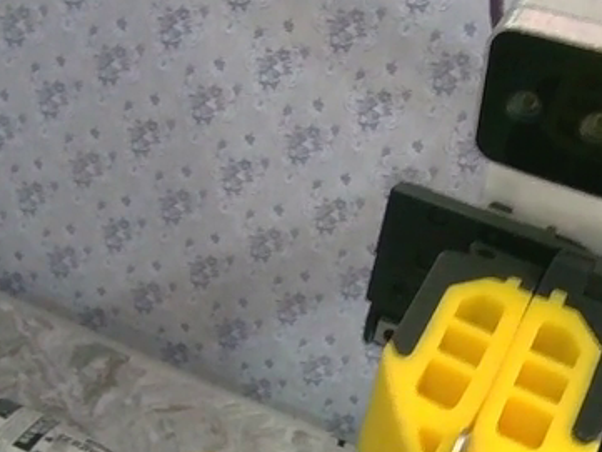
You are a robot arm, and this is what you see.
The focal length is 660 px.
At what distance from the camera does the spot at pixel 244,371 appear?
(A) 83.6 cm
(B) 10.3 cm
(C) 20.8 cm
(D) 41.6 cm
A

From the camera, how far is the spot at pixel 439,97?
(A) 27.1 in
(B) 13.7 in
A

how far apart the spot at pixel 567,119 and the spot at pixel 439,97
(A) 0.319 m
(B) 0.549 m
B

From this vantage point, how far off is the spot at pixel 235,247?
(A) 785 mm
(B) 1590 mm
A

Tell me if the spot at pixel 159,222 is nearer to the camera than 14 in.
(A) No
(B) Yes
A

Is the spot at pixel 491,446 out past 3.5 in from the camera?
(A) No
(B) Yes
B

